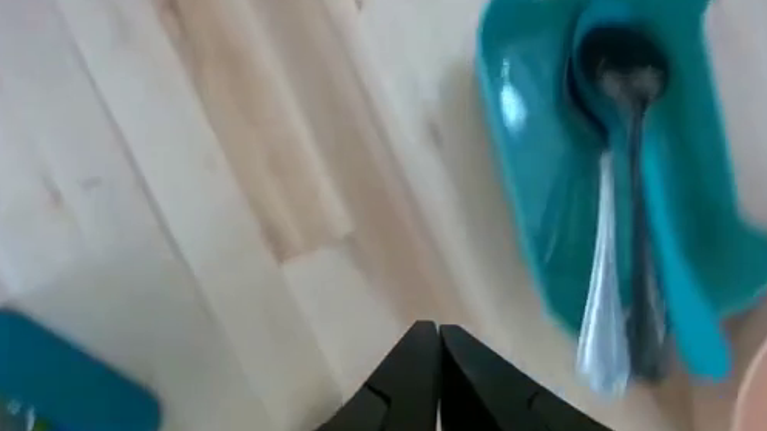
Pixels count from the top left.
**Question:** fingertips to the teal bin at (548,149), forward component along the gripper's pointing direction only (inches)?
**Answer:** 6.4

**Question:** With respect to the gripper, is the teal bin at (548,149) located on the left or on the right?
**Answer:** right

